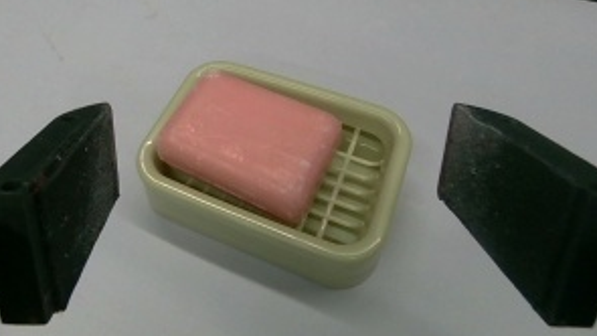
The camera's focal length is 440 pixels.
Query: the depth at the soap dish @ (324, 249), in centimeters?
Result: 18.1 cm.
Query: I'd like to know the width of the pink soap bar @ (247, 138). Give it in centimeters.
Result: 5.1 cm.
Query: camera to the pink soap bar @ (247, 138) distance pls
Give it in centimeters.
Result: 20.0 cm.
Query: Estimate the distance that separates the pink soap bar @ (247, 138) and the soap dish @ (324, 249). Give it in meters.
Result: 0.058 m.
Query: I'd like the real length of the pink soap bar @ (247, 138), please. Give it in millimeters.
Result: 74 mm.
